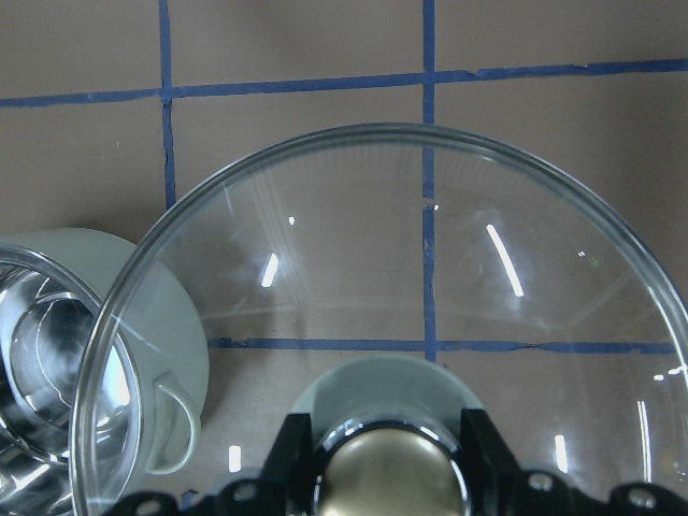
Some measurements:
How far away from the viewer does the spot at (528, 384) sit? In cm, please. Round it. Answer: Approximately 44 centimetres.
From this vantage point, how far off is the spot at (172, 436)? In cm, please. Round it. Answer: The depth is 40 centimetres.
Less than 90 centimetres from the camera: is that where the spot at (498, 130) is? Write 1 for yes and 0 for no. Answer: 1
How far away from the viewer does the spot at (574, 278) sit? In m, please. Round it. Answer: It's 0.42 metres away.
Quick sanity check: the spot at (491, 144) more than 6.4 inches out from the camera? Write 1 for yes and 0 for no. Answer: 1
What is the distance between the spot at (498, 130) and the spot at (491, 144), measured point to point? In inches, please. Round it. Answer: ~9 inches
